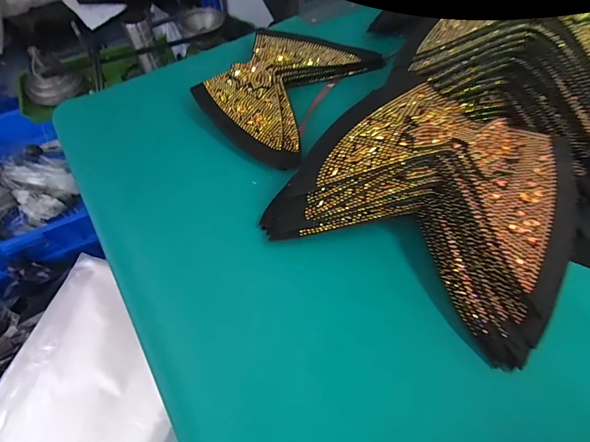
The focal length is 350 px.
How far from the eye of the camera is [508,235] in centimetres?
24.8

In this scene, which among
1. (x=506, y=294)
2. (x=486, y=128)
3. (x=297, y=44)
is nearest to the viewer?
(x=506, y=294)

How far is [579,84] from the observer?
29.2 centimetres

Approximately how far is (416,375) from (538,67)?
28.9 cm

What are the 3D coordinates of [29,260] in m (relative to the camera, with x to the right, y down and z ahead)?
(-0.783, 0.116, 1.043)

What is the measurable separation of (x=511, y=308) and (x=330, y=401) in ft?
0.51

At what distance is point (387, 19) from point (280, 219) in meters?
0.33

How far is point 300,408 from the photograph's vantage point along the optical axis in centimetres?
28.2

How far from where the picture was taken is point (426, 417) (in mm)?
268

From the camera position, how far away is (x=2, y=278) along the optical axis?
3.488 feet

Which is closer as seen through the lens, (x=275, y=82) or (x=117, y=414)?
(x=275, y=82)

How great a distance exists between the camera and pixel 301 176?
30.8 centimetres

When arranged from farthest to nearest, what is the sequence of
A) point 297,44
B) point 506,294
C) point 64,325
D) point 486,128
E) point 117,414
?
point 64,325 → point 117,414 → point 297,44 → point 486,128 → point 506,294

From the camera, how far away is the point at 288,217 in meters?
0.30

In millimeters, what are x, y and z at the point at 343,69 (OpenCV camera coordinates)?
(60, -186, 435)

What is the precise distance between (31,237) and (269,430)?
103.9cm

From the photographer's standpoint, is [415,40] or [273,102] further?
[273,102]

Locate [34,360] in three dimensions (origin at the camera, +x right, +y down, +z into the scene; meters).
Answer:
(-0.401, 0.215, 0.544)

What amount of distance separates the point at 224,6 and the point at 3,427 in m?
1.64

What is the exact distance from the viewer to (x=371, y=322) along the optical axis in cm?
30.3

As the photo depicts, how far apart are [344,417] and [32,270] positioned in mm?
1117

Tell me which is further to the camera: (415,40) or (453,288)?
(415,40)

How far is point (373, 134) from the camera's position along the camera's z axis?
0.30 m
